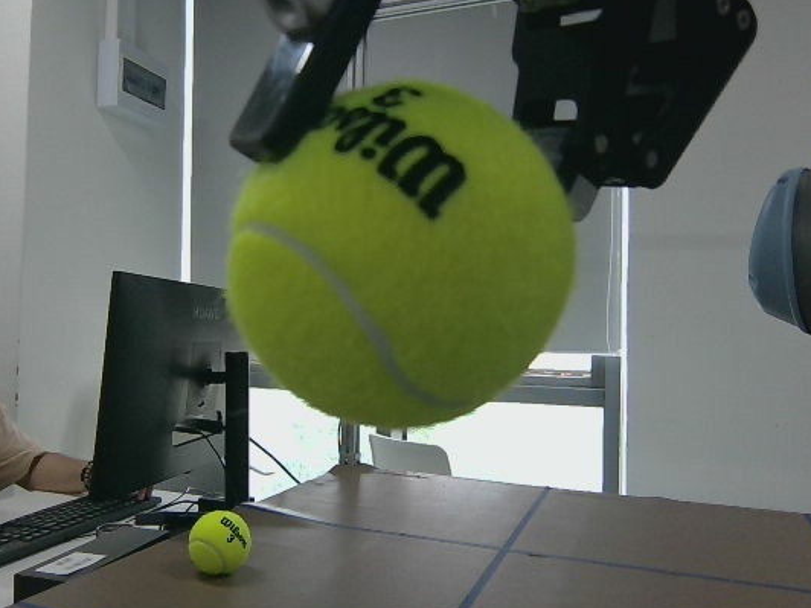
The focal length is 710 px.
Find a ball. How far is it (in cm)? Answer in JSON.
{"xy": [400, 264], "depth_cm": 12.5}
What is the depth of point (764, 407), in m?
2.15
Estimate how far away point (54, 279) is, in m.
2.28
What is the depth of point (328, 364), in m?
0.14
